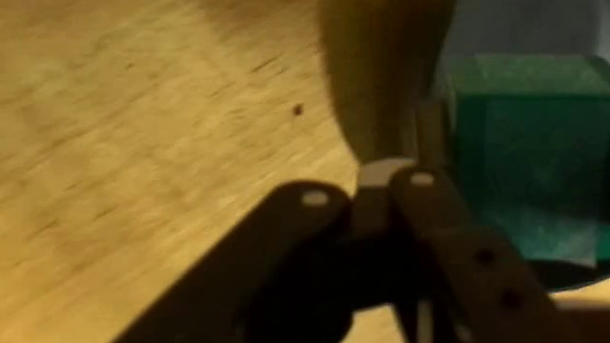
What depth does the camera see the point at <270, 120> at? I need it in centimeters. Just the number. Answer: 26
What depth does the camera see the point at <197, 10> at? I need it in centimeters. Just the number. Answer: 24
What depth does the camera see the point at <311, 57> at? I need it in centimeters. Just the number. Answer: 25
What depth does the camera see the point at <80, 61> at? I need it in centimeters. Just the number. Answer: 23
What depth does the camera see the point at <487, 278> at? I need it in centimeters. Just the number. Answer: 9
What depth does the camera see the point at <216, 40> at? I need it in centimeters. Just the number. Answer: 24
